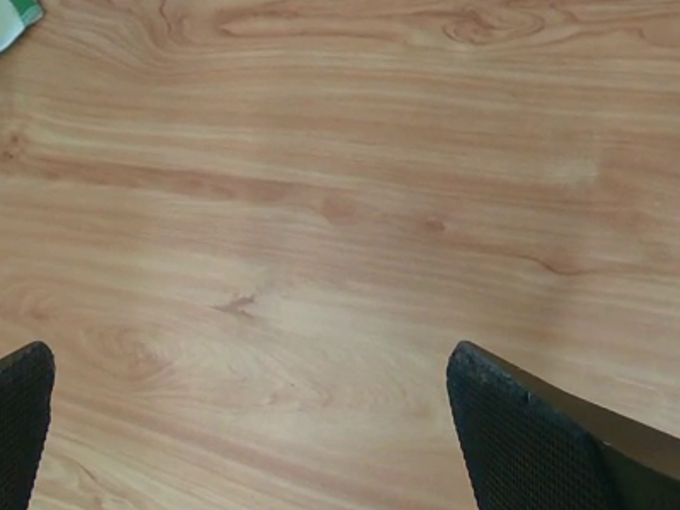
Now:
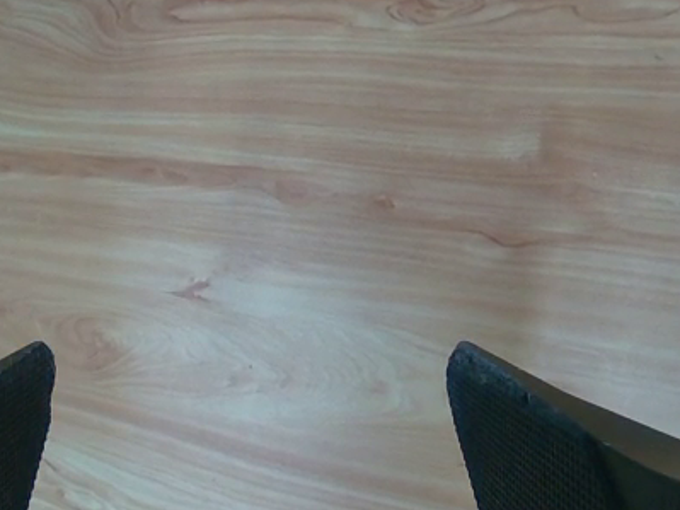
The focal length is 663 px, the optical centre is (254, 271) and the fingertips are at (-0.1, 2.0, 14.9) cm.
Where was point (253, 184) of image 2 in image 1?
[301, 202]
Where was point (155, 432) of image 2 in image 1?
[194, 446]
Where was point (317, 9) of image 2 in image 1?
[371, 26]
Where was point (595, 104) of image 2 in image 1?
[659, 131]
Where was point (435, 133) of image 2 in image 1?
[489, 156]
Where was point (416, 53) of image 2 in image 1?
[472, 74]
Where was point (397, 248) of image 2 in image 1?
[447, 271]
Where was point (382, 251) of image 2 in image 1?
[431, 274]
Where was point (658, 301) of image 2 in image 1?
out of view
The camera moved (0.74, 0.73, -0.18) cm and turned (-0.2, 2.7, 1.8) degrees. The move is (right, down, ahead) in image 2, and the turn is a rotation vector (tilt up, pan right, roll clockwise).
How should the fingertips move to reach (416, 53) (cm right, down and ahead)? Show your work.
In image 1: (472, 74)
Lens distortion: small
Corrected for the turn = (472, 74) rotated by (0.2, -2.7, -1.8) degrees = (432, 68)
Parallax in x = 432 - 416 = 16 px
Pixels from centre = 432 - 254 = 178 px
Depth = (focal length * move right - pixels from centre * move ahead) / parallax = (663 * 0.74 - 178 * (-0.18)) / 16 = (490.62 - (-32.04)) / 16 = 522.66 / 16 = 32.7 cm
Right of the camera = (x - centre x) * depth / focal length = (416 - 254) * 32.7 / 663 = 8.0 cm
Down from the camera = (y - centre y) * depth / focal length = (53 - 271) * 32.7 / 663 = -10.8 cm
Offset = (right, down, depth) - fingertips = (8.0, -10.8, 32.7) - (-0.1, 2.0, 14.9) = (8.1, -12.8, 17.8) cm
Between the fingers? no
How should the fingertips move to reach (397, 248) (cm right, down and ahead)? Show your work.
In image 1: (447, 271)
Lens distortion: small
Corrected for the turn = (447, 271) rotated by (0.2, -2.7, -1.8) degrees = (413, 263)
Parallax in x = 413 - 397 = 16 px
Pixels from centre = 413 - 254 = 159 px
Depth = (focal length * move right - pixels from centre * move ahead) / parallax = (663 * 0.74 - 159 * (-0.18)) / 16 = (490.62 - (-28.62)) / 16 = 519.24 / 16 = 32.5 cm
Right of the camera = (x - centre x) * depth / focal length = (397 - 254) * 32.5 / 663 = 7.0 cm
Down from the camera = (y - centre y) * depth / focal length = (248 - 271) * 32.5 / 663 = -1.1 cm
Offset = (right, down, depth) - fingertips = (7.0, -1.1, 32.5) - (-0.1, 2.0, 14.9) = (7.1, -3.1, 17.6) cm
Between the fingers? no
